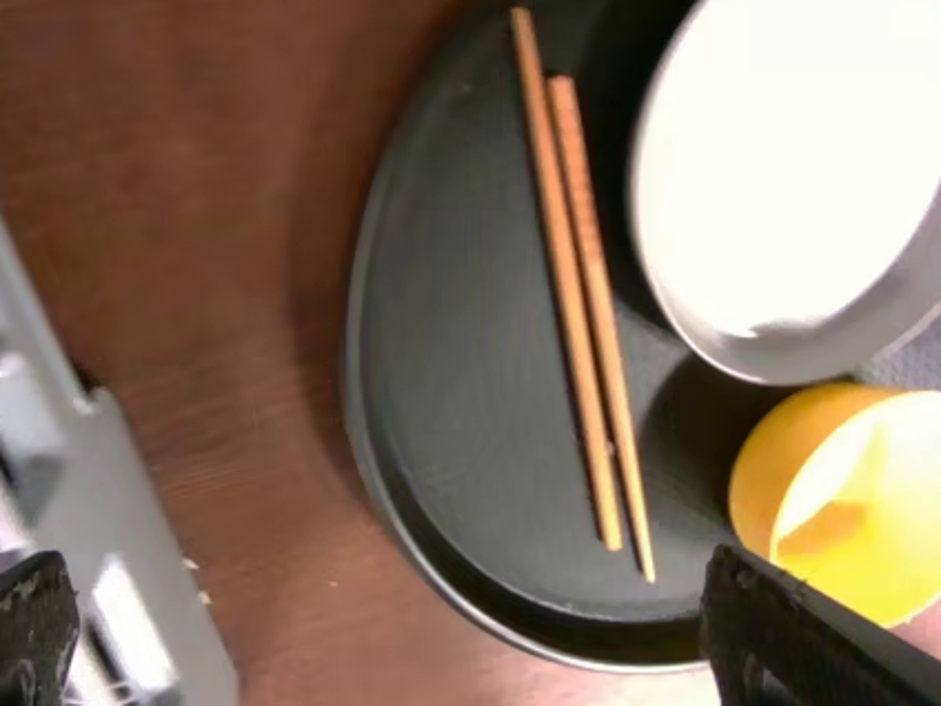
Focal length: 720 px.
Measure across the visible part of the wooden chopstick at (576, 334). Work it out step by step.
Actual span: about 24.2 cm
Endpoints: (518, 7), (614, 549)
Span in the image = sqrt((614 - 518)^2 + (549 - 7)^2) = 550 px
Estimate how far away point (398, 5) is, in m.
0.26
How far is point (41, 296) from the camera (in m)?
0.26
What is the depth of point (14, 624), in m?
0.08
